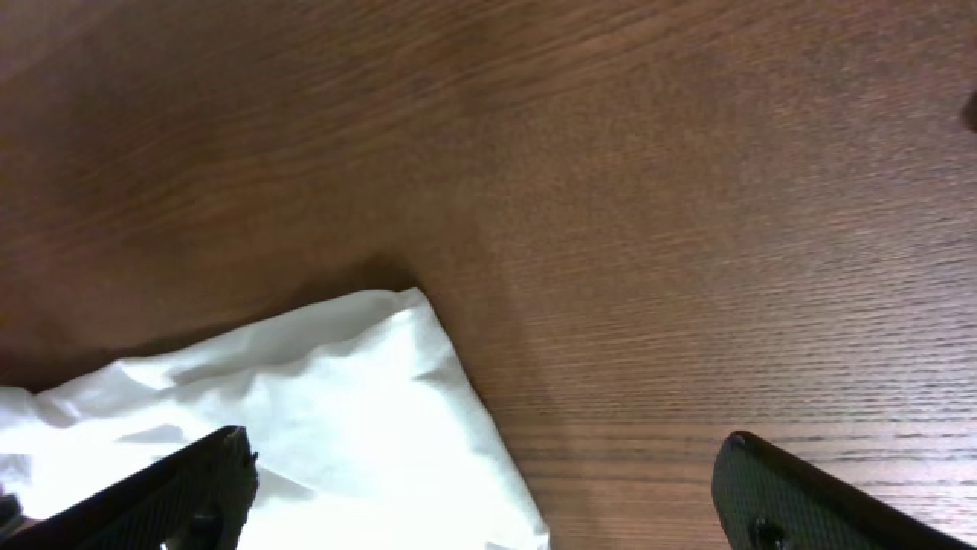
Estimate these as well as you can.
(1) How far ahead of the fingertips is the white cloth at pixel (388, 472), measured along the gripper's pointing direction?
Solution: approx. 12.2 cm
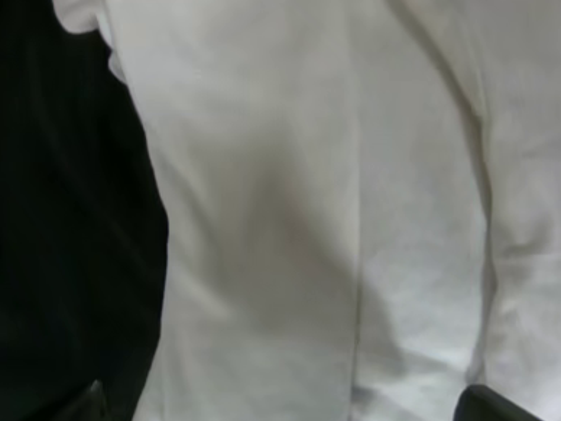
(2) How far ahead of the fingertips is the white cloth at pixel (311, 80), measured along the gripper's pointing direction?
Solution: approx. 7.0 cm
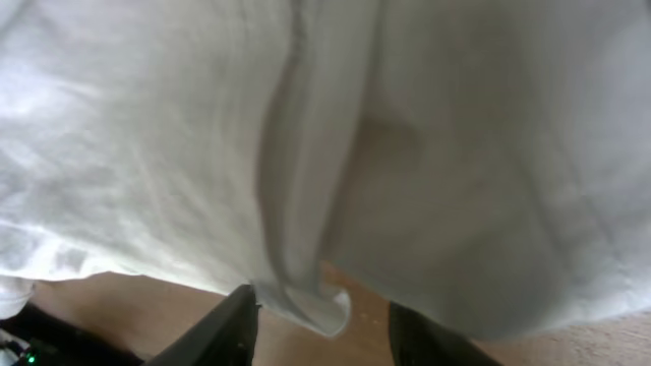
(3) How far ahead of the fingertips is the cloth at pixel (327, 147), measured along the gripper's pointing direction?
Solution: approx. 3.3 cm
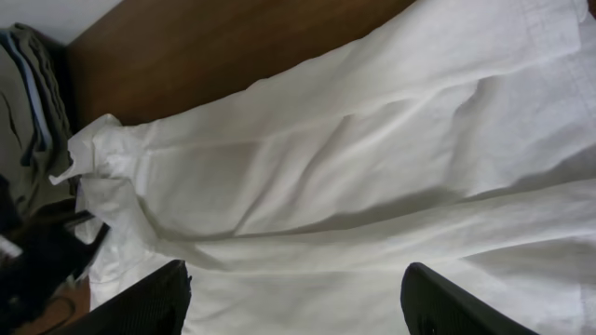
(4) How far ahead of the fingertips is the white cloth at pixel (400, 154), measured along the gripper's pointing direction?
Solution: approx. 13.6 cm
